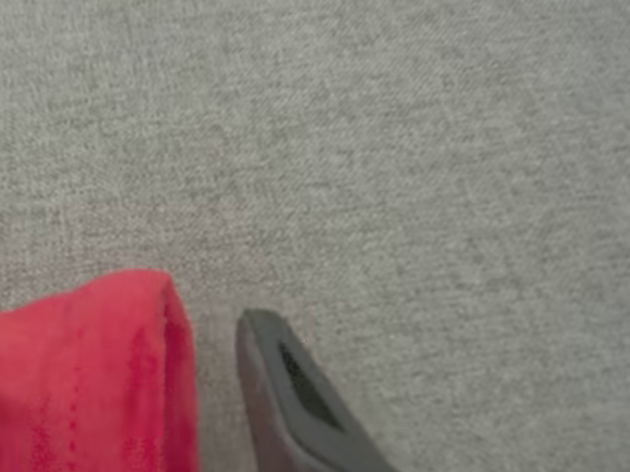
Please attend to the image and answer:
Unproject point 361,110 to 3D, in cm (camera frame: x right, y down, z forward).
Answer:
(0.7, -2.2, 14.1)

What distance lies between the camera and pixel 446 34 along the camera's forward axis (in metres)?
0.153

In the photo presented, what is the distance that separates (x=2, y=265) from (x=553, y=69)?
0.105m

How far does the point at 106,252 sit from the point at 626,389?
0.081 meters

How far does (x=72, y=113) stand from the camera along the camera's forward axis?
135 mm

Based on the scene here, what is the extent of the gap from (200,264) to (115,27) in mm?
59

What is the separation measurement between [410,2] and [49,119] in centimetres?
7.4

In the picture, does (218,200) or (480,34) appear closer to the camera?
(218,200)

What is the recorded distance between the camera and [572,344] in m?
0.121

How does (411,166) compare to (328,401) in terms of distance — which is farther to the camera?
(411,166)

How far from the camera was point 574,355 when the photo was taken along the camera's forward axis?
120mm

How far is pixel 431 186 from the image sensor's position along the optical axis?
13.4cm

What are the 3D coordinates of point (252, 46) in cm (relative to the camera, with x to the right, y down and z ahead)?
(-1.3, -3.7, 14.8)

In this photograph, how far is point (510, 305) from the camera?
0.124 meters

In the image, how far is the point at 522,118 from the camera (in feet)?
0.471

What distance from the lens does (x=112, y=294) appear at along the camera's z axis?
4.19 inches

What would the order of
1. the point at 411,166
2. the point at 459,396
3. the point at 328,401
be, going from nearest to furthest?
the point at 328,401, the point at 459,396, the point at 411,166

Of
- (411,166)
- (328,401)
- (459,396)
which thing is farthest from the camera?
(411,166)

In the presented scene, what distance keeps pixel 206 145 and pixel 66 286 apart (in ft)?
0.121

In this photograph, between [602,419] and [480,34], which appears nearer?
[602,419]

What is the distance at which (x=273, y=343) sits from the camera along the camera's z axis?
4.03 inches

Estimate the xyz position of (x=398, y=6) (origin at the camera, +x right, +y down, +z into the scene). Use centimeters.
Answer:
(1.5, -4.4, 15.6)

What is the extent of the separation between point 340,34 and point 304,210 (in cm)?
4.1
